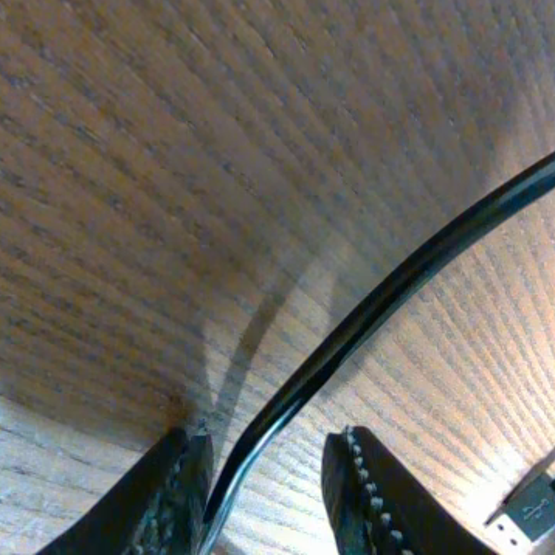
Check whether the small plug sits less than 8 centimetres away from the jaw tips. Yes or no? no
